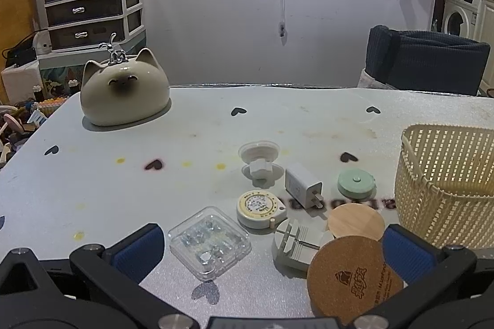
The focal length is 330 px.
Q1. If the cat-shaped ceramic jar were shoved sideways into the round tape measure, which side of the cat-shaped ceramic jar would take the hit, left or right, as the camera sees it?
A1. right

Q2. If a tool sweeps the cat-shaped ceramic jar leftward in the camera image, does the cat-shaped ceramic jar get closer to the green round disc?
A2. no

Q3. If the green round disc and the round tape measure were packed into a tray keeping their left-to-right order from the photo, which end would the round tape measure go in, right or left?
A3. left

Q4. Trimming the image from the top edge downward, which of the cat-shaped ceramic jar or the white suction hook stays visible longer?
A4. the white suction hook

Q5. Suppose the cat-shaped ceramic jar and the white charger plug traded containers that were each made to measure. Which would end up not fitting, the white charger plug or the cat-shaped ceramic jar?
A5. the cat-shaped ceramic jar

